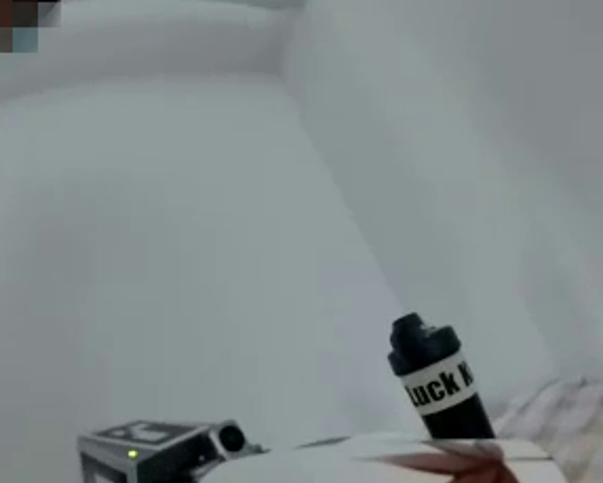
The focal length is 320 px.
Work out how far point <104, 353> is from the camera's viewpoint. approx. 20.6 in
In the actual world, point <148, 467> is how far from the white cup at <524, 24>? There isn't a white cup in this view.
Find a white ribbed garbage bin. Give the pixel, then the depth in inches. I can't find the white ribbed garbage bin in this picture.
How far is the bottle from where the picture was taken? approx. 11.4 in
